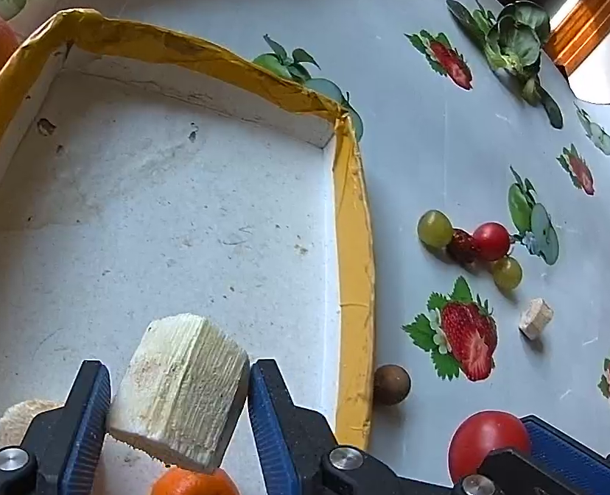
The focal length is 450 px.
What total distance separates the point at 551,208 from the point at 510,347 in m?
0.192

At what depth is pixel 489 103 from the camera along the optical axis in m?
0.424

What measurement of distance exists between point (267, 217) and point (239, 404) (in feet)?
0.500

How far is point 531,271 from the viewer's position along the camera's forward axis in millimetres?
370

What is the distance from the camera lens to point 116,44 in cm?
22.1

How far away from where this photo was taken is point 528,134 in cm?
45.8

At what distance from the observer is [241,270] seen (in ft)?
0.750

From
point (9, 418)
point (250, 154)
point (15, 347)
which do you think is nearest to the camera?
point (9, 418)

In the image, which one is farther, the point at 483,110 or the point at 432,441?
the point at 483,110

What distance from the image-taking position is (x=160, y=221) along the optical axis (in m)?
0.220

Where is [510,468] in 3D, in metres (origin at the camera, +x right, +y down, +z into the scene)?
(0.065, 0.062, 0.114)

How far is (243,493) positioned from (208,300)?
9.3 cm

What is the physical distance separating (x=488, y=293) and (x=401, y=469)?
157 mm

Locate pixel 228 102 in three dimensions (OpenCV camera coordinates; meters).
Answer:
(-0.044, -0.089, 0.266)

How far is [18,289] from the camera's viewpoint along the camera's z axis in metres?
0.168

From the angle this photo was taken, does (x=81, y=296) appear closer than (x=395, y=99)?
Yes

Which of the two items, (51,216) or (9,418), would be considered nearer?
(9,418)

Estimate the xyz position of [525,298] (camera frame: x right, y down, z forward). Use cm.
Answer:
(18.9, 4.0, 35.0)

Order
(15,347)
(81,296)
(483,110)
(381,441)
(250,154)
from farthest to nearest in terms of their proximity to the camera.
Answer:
(483,110)
(250,154)
(381,441)
(81,296)
(15,347)

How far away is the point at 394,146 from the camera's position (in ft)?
1.093

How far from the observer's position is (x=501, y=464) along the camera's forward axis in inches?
4.59

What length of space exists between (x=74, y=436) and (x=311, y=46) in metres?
0.318

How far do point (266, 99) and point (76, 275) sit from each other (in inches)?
6.12
